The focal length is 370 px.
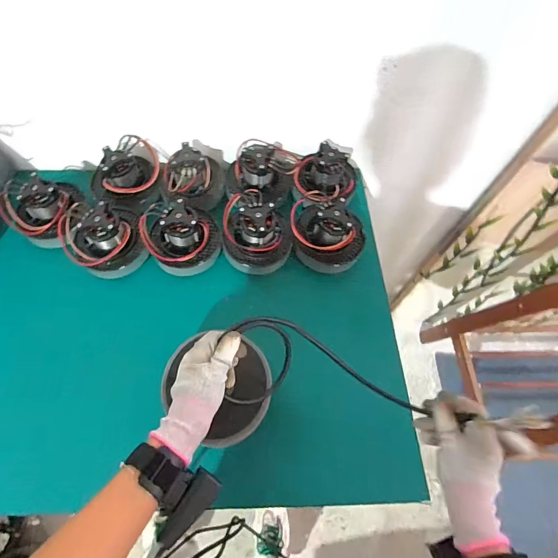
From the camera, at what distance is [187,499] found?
1.228 feet

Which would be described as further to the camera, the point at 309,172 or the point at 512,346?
the point at 512,346

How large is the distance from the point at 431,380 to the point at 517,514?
0.439 m

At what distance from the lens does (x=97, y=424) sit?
3.695 ft

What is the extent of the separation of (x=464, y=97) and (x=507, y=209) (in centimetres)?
36.0

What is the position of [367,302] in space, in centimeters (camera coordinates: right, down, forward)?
(15.5, 3.7, 67.8)

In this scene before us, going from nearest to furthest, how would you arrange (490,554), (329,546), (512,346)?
(490,554) → (329,546) → (512,346)

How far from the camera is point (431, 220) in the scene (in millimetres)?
994

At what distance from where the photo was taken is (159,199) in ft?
2.304

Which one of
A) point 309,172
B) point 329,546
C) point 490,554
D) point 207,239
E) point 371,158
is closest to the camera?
point 490,554

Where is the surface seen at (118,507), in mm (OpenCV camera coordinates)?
(-135, 187, 318)

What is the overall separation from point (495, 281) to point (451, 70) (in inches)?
30.44

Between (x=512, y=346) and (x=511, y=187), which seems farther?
(x=512, y=346)

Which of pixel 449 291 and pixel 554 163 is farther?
pixel 449 291

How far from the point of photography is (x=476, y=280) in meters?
1.189

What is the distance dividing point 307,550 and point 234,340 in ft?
3.386

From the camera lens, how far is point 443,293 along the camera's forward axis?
4.271 ft

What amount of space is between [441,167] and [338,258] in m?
0.337

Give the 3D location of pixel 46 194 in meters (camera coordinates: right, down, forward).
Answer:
(-0.400, -0.149, 0.599)

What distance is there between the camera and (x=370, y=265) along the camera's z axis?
0.690m

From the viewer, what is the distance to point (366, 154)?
782 millimetres

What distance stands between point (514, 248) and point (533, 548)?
0.923m

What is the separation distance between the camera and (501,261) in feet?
3.535
